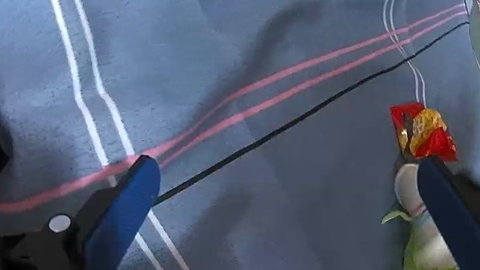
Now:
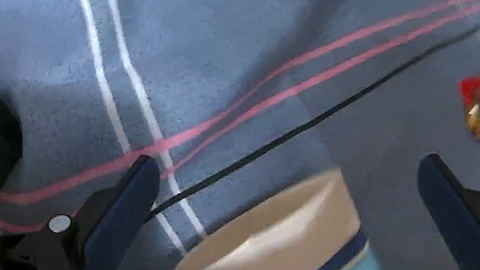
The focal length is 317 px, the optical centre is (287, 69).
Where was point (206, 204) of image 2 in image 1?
[168, 214]
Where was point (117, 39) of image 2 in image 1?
[93, 69]
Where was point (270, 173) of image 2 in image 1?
[223, 187]
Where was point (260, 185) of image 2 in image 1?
[215, 197]
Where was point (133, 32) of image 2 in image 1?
[106, 62]
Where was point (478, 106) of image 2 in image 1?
[408, 129]
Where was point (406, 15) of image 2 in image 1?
[341, 49]
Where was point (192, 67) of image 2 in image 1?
[156, 95]
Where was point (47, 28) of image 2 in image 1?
[30, 54]
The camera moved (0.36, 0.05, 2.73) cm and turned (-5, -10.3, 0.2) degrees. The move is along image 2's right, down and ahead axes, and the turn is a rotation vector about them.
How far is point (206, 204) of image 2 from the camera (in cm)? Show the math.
In image 1: (168, 214)
Lens distortion: too large to triangulate
Depth ≈ 13.4 cm
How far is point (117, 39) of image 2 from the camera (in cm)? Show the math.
In image 1: (93, 69)
Lens distortion: too large to triangulate
Depth ≈ 12.6 cm
